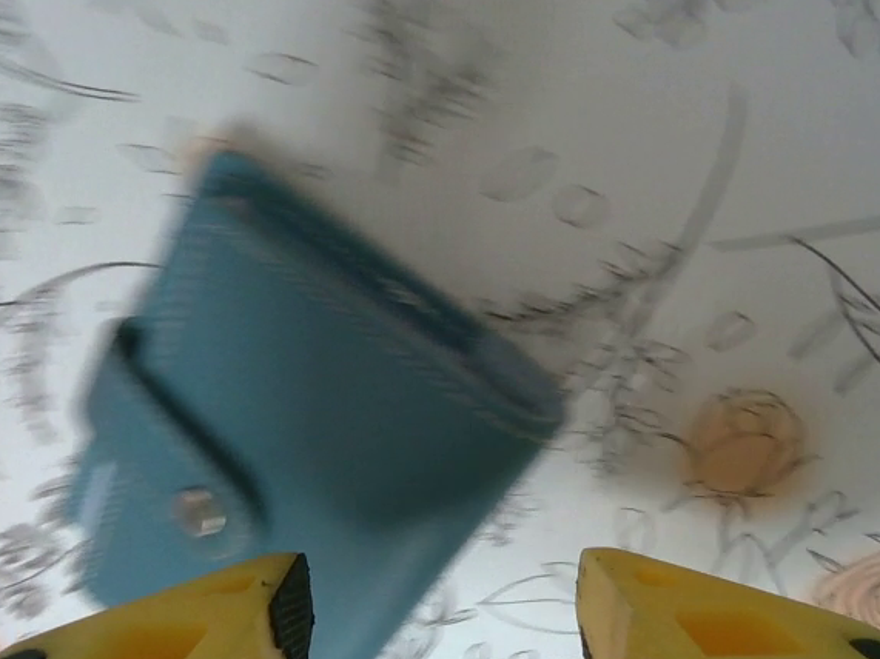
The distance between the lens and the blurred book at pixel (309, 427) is 4 inches.
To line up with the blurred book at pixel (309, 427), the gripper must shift left.
